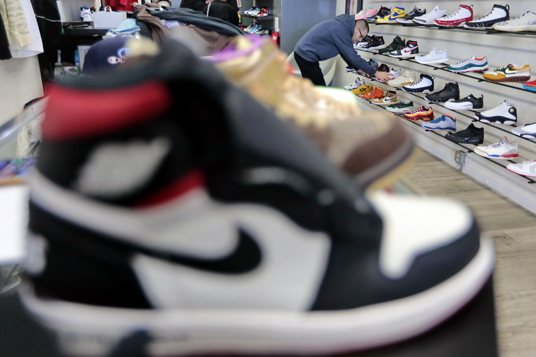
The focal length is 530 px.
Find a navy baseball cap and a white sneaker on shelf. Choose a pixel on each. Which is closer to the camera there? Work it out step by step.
Navy baseball cap: pixel (106, 55), depth ≈ 175.8 cm
White sneaker on shelf: pixel (499, 150), depth ≈ 321.0 cm
Depths: 175.8 < 321.0
Closer: navy baseball cap
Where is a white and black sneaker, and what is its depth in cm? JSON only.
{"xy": [490, 18], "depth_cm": 320.2}
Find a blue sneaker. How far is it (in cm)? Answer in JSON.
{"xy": [441, 124], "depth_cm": 381.5}
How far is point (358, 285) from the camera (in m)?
1.056
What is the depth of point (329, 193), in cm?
103.5
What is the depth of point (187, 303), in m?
1.042
